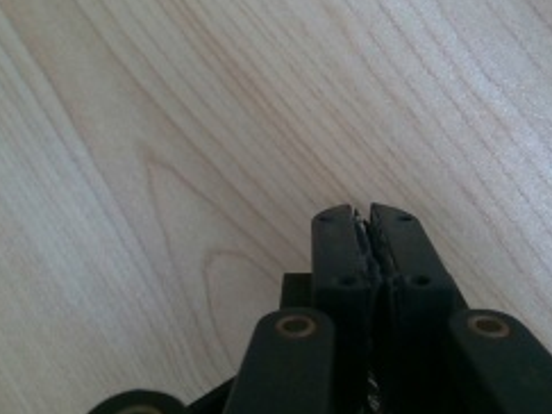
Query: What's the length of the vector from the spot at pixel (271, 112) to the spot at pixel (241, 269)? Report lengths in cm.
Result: 3.9 centimeters.
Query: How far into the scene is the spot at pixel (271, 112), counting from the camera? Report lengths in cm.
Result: 12.0 centimeters.
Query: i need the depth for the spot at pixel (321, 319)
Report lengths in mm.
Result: 72 millimeters.
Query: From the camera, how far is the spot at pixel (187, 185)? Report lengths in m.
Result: 0.125 meters.
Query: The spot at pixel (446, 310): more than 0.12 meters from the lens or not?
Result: No.
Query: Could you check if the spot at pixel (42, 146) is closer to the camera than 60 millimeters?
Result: No.
